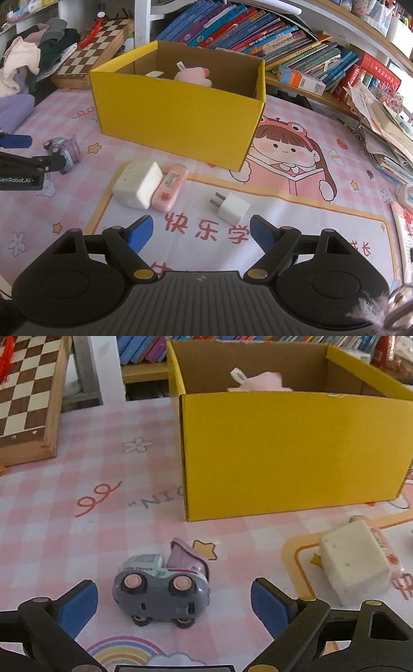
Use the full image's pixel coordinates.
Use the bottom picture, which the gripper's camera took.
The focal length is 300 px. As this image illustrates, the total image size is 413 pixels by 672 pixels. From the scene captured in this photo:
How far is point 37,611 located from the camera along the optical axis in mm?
81

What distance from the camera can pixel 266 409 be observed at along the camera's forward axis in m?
0.20

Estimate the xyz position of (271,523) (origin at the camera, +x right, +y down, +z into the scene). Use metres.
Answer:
(0.059, 0.017, 0.268)

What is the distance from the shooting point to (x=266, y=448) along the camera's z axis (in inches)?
8.95

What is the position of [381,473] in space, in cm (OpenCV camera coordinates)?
(17.6, -3.1, 26.4)

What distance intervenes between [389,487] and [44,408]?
417 mm

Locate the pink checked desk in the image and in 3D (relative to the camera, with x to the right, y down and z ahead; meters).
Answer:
(21, 531), at (-0.182, 0.027, 0.256)

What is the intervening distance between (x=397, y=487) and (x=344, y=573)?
157 millimetres

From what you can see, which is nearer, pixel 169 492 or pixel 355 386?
pixel 169 492

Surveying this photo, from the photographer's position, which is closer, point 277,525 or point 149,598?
point 149,598

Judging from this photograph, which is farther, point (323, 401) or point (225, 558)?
point (225, 558)

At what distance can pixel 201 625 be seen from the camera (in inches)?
7.68

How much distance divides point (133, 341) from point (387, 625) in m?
0.57

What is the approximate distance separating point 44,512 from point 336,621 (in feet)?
0.93

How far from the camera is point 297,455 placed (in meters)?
0.24

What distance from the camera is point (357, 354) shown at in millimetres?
541

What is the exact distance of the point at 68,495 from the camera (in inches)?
11.68

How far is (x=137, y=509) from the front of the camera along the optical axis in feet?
0.93
